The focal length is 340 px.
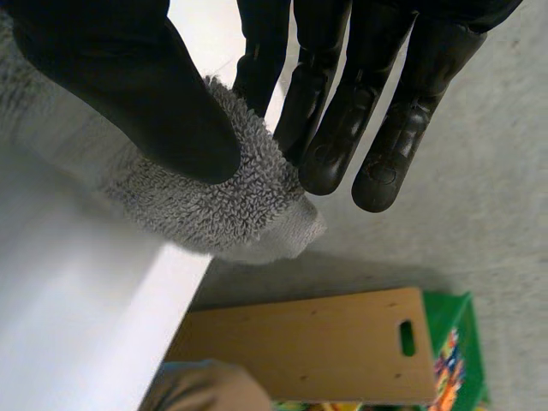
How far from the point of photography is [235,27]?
0.542m
